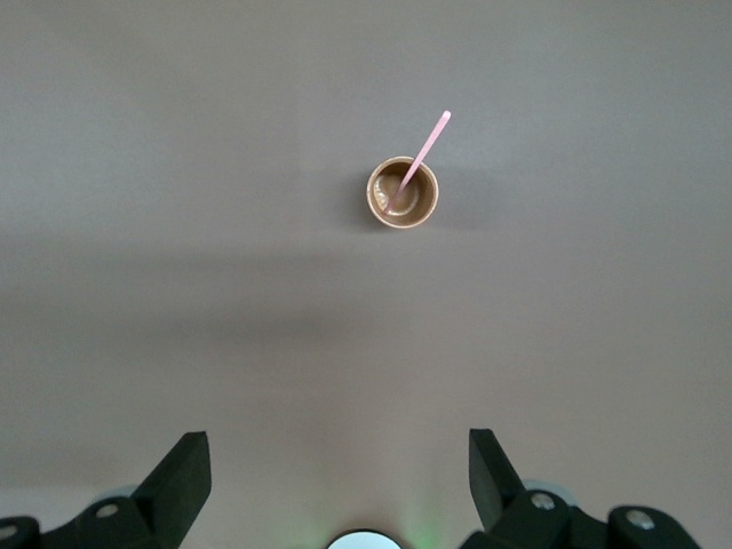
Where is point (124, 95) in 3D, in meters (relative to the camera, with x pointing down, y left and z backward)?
(-0.249, 0.337, -0.604)

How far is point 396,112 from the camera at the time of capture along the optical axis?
60.4 cm

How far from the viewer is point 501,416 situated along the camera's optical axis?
2.264ft

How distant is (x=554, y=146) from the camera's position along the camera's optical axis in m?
0.610

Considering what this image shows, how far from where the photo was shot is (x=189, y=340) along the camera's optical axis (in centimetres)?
67.4

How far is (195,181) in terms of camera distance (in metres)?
0.627

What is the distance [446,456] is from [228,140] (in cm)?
58.4

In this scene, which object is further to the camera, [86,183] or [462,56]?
[86,183]

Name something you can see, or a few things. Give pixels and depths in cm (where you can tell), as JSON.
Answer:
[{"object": "cup", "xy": [405, 196], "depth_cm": 60.3}, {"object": "stick", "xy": [421, 157]}]

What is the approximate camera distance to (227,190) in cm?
62.9

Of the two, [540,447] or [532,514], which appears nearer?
[532,514]

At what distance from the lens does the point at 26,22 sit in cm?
58.7

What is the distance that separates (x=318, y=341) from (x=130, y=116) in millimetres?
414

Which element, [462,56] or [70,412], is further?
[70,412]

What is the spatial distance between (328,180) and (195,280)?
9.79 inches

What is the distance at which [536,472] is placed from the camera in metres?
0.708

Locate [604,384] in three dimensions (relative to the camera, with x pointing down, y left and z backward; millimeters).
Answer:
(167, -363, -677)

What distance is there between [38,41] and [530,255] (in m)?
0.738
